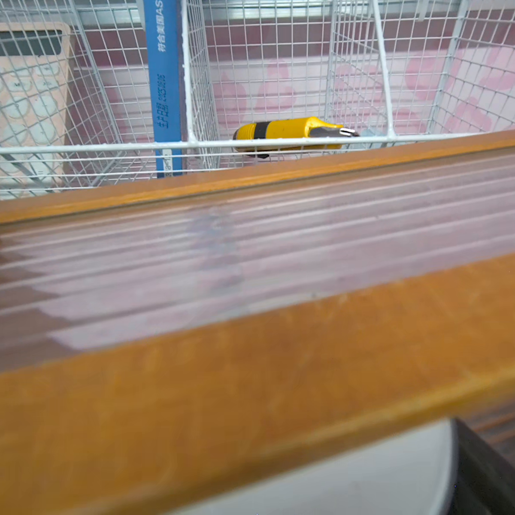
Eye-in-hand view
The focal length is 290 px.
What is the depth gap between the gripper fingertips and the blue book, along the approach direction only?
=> 0.120 m ahead.
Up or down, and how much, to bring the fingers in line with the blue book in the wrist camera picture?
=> Around 0.122 m up, I think.
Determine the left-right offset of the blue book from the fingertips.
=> Looks like 0.062 m left.
